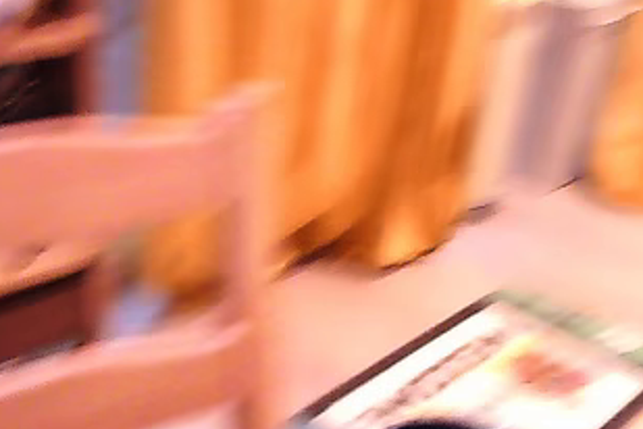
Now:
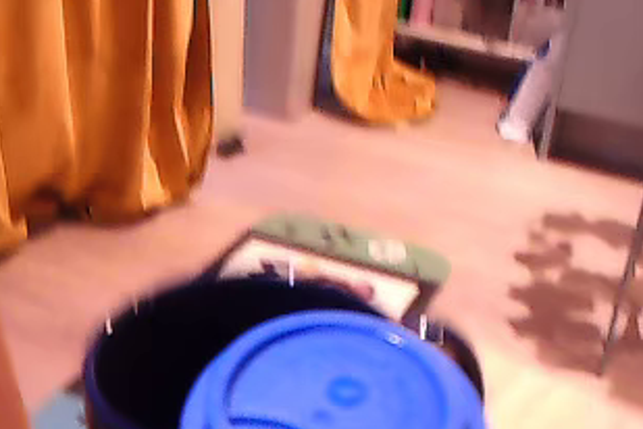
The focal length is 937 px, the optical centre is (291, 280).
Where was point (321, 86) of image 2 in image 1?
[582, 164]
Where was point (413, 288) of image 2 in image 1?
[639, 385]
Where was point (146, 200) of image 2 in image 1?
[390, 257]
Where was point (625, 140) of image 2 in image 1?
out of view
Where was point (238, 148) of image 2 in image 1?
[487, 215]
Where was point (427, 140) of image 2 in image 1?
out of view
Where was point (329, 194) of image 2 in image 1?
[572, 275]
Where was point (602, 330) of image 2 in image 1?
out of view
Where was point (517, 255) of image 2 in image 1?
out of view
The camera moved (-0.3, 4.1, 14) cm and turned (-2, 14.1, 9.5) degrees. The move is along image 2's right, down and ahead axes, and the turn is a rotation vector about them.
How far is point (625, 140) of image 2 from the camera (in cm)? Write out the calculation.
Same point in image 1: out of view, so can't triangulate
Depth ≈ 216.3 cm
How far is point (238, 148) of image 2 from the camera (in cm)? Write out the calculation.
Same point in image 1: (487, 215)
Lens distortion: small
Corrected for the turn = (487, 215) rotated by (2, -14.1, -9.5) degrees = (239, 172)
Shift in y = 172 − 148 = 24 px
Pixels from centre = 172 − 280 = -108 px
Depth = (focal length × move down − pixels from centre × move ahead) / shift = (937 × 4.1 − (-108) × 14) / 24 = (3841.7 − (-1512)) / 24 = 5353.7 / 24 = 223.1 cm
